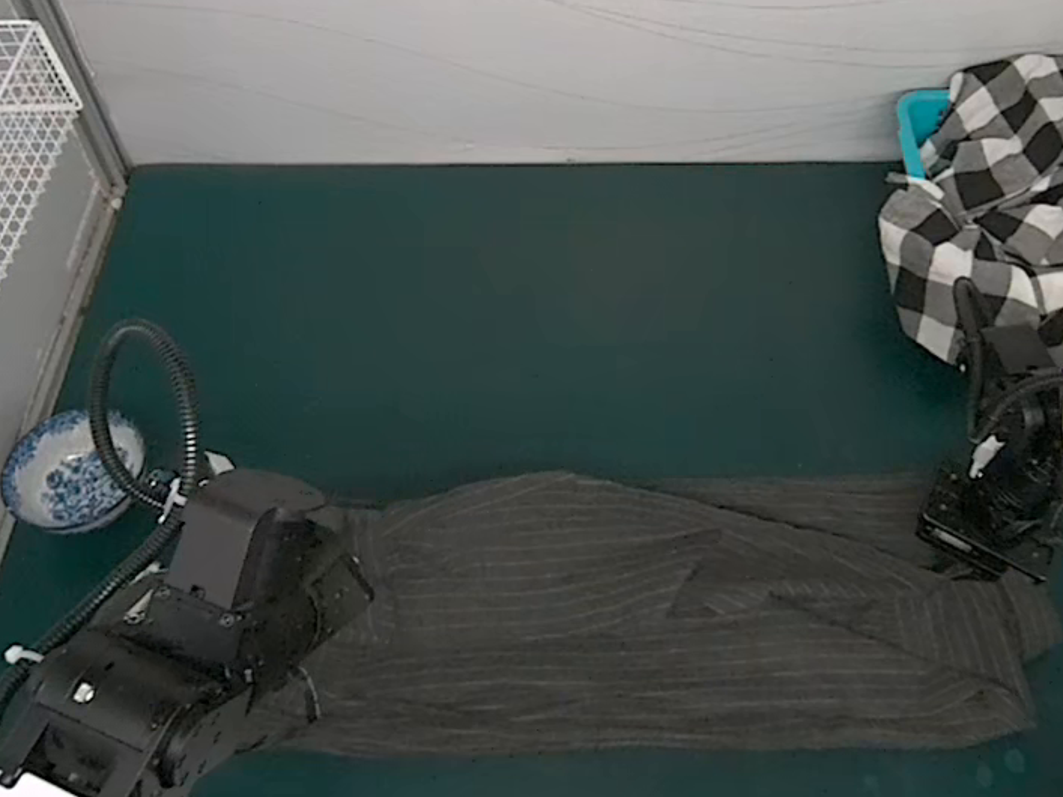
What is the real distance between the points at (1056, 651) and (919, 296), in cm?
33.0
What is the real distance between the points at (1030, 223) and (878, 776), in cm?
52.3
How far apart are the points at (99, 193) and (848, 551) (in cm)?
90.9
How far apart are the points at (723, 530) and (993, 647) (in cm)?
23.1
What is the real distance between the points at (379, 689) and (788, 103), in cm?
73.2
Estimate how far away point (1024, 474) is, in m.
0.771
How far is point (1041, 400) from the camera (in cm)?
70.8
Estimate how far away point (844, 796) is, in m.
0.826
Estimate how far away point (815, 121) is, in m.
1.253
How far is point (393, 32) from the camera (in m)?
1.137
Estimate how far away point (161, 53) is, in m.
1.161
